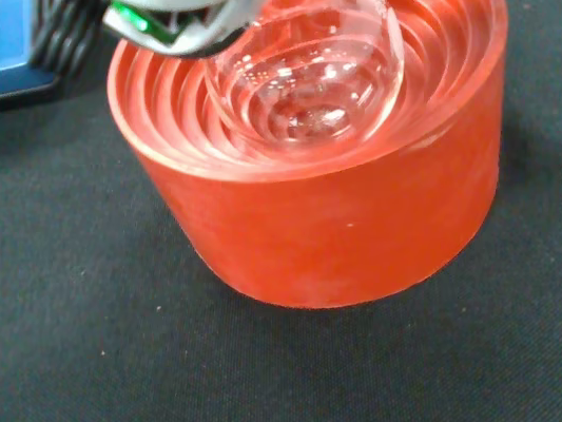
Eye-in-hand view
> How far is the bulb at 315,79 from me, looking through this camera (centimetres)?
About 15.2 centimetres.
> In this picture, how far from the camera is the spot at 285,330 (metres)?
About 0.161 metres.
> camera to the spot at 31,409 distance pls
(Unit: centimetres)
About 16.3 centimetres.
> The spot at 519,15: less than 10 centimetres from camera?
No.
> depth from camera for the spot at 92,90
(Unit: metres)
About 0.242 metres.
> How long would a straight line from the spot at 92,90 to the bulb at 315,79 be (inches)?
About 4.7 inches.
